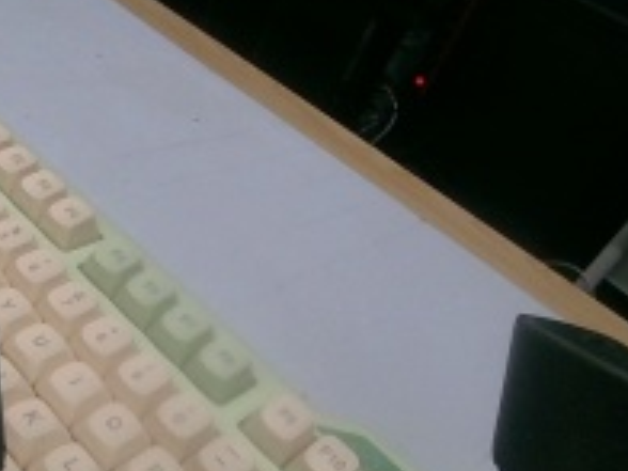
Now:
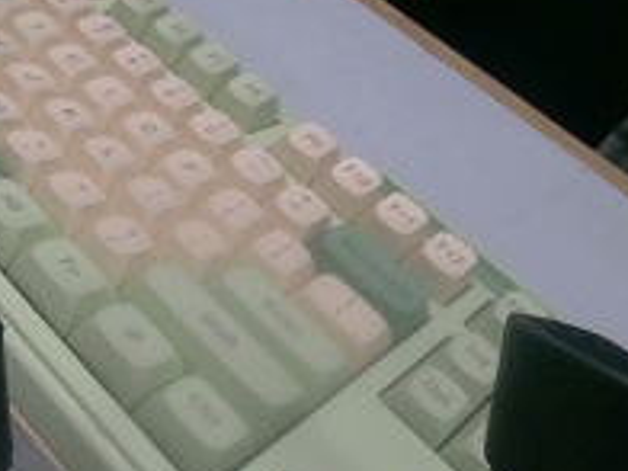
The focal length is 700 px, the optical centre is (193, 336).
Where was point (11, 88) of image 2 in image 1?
out of view
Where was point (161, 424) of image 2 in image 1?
out of view
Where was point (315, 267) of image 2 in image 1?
out of view
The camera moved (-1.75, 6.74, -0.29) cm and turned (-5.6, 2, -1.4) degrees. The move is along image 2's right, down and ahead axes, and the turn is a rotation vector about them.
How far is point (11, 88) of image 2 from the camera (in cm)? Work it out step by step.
Match in image 1: out of view, so can't triangulate
Estimated depth ≈ 20.3 cm
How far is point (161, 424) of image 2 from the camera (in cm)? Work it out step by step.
Match in image 1: out of view, so can't triangulate
Estimated depth ≈ 14.7 cm
